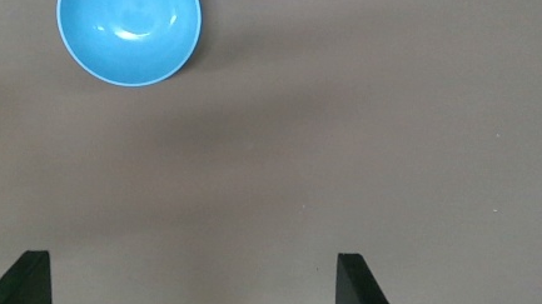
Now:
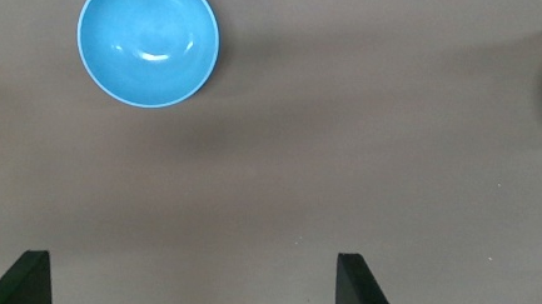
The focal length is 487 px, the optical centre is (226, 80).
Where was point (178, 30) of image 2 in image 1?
[159, 6]
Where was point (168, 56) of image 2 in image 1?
[151, 33]
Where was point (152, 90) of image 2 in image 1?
[138, 69]
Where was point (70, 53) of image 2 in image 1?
[53, 40]
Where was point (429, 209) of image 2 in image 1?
[430, 166]
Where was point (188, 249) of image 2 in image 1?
[192, 228]
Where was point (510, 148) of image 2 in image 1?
[504, 96]
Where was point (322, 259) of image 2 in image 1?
[327, 226]
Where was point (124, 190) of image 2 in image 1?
[122, 175]
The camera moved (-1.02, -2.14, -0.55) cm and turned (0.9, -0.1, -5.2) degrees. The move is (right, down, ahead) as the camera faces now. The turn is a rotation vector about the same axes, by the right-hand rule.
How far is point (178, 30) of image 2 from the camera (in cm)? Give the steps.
In image 1: (159, 6)
Lens distortion: small
Corrected for the turn = (159, 6) rotated by (-0.9, 0.1, 5.2) degrees = (167, 8)
Shift in y = 8 − 30 = -22 px
Pixels from centre = 8 − 80 = -72 px
Depth = (focal length × move down − pixels from centre × move ahead) / shift = (487 × (-2.14) − (-72) × (-0.55)) / (-22) = (-1042.18 − 39.6) / (-22) = -1081.78 / (-22) = 49.2 cm
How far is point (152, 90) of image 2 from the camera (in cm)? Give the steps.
In image 1: (138, 69)
Lens distortion: small
Corrected for the turn = (138, 69) rotated by (-0.9, 0.1, 5.2) degrees = (140, 69)
Shift in y = 69 − 90 = -21 px
Pixels from centre = 69 − 80 = -11 px
Depth = (focal length × move down − pixels from centre × move ahead) / shift = (487 × (-2.14) − (-11) × (-0.55)) / (-21) = (-1042.18 − 6.05) / (-21) = -1048.23 / (-21) = 49.9 cm
